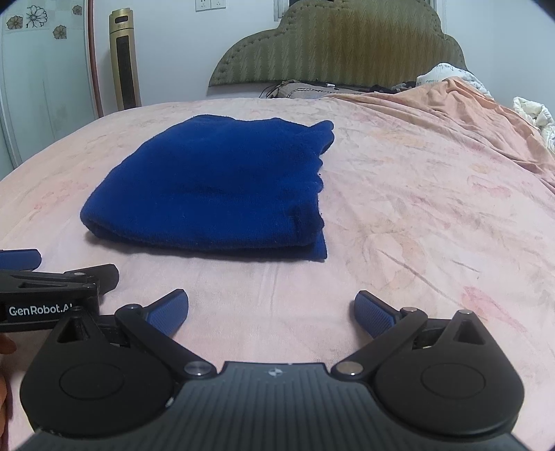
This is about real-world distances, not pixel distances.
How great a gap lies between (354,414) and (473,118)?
748mm

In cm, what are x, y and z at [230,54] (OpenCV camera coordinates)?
(-26.8, -100.9, 119.9)

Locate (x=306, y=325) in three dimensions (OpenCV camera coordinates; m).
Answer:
(0.016, 0.051, 0.136)

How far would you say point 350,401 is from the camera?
46 millimetres

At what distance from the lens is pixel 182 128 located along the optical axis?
280 millimetres

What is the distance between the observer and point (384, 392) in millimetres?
47

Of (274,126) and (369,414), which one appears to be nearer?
(369,414)

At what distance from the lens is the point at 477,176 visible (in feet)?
0.96

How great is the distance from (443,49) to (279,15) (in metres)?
1.08

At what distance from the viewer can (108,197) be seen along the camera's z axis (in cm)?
18.2

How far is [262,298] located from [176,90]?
1576 mm

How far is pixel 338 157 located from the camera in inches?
12.74

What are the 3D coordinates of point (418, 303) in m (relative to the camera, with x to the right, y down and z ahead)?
(0.089, 0.044, 0.142)

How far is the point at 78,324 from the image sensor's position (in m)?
0.07

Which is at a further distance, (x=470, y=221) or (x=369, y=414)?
(x=470, y=221)

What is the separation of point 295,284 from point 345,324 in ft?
0.14

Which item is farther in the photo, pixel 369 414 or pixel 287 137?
pixel 287 137

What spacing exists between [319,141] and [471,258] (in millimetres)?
179

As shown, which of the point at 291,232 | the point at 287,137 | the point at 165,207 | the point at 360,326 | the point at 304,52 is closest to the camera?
the point at 360,326

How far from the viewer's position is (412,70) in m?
1.26

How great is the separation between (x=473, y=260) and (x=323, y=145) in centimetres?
17.6

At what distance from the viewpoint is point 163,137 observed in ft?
0.82

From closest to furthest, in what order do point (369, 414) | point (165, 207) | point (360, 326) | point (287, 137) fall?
point (369, 414) < point (360, 326) < point (165, 207) < point (287, 137)
